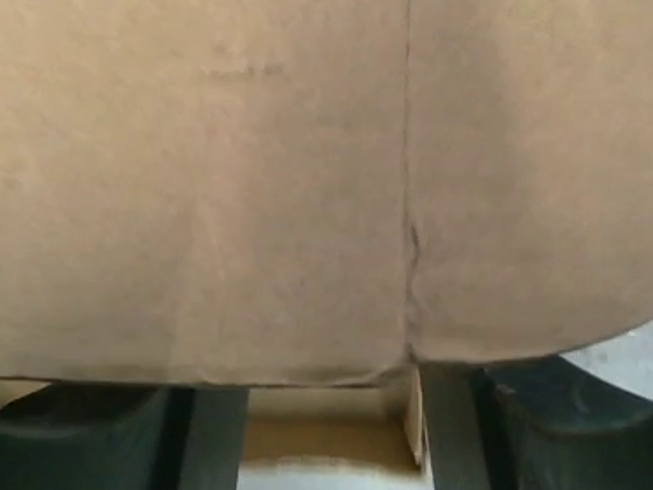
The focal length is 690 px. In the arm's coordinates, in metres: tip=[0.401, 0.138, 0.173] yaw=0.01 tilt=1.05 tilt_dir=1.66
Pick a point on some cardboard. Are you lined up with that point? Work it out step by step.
Cardboard: at (322, 151)
Where the gripper would land if lowered straight down: (329, 272)
Gap right in the picture ≈ 0.008 m
Gap up in the picture ≈ 0.013 m
Picture right, in the arm's axes = (cos(yaw), sin(yaw)) = (cos(0.01), sin(0.01)) = (1.000, 0.010)
Picture up, in the arm's axes = (-sin(yaw), cos(yaw)) = (-0.010, 1.000)
Move = gap right * picture right + gap up * picture up = 0.008 * (1.000, 0.010) + 0.013 * (-0.010, 1.000) = (0.008, 0.013) m
Target = tip + move = (0.401, 0.138) + (0.008, 0.013) = (0.409, 0.151) m
Distance to move = sqrt(0.008^2 + 0.013^2) = 0.015 m
Lined up (within 0.02 m)? 0.015 < 0.02, so yes
